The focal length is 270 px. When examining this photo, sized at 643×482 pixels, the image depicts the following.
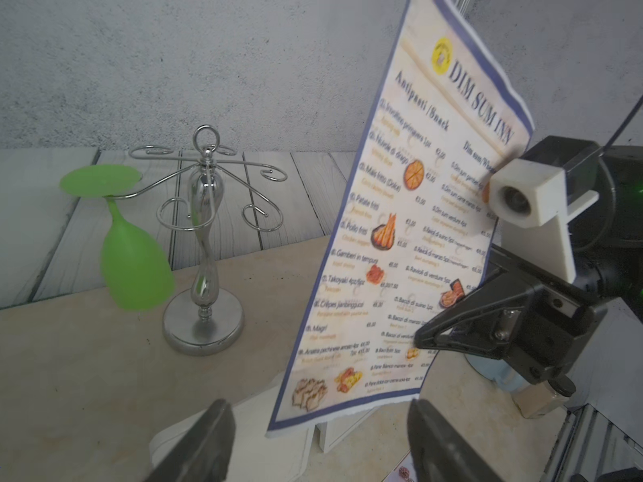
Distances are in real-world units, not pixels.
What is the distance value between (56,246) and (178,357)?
0.270m

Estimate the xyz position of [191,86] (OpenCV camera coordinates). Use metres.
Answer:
(-0.219, -0.241, 0.456)

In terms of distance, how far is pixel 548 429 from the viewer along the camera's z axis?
1.783 feet

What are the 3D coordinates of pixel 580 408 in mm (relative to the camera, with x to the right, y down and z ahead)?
(588, 357, 610)

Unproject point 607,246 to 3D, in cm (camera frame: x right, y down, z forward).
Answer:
(20.9, 0.4, 20.4)

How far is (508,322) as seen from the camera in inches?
7.71

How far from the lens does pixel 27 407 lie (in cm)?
34.1

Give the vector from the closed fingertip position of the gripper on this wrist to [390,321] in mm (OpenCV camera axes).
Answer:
(45, -8, 75)

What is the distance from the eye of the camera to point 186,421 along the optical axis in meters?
0.205

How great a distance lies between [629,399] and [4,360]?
1139 mm

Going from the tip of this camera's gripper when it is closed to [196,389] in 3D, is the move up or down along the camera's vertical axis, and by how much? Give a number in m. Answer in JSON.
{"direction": "down", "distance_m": 0.170}

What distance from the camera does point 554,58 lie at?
0.592m

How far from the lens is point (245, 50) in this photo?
47.5cm

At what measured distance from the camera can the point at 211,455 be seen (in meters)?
0.071

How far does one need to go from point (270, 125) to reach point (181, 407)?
1.691 feet

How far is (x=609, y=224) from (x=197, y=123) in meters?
0.555

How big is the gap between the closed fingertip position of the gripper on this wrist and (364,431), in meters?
0.430

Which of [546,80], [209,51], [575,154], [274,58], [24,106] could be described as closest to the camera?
[575,154]

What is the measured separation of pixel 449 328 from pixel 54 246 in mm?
595

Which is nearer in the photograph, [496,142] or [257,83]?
[496,142]

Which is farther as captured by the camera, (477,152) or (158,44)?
(158,44)

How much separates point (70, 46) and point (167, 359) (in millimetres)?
438

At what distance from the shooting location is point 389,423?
0.461 metres

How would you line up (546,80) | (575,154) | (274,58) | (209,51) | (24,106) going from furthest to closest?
1. (546,80)
2. (274,58)
3. (209,51)
4. (24,106)
5. (575,154)

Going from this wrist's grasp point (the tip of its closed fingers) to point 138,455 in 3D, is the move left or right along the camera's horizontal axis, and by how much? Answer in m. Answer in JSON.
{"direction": "left", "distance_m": 0.241}

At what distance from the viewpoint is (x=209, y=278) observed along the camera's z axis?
0.460 m

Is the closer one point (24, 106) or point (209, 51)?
point (24, 106)
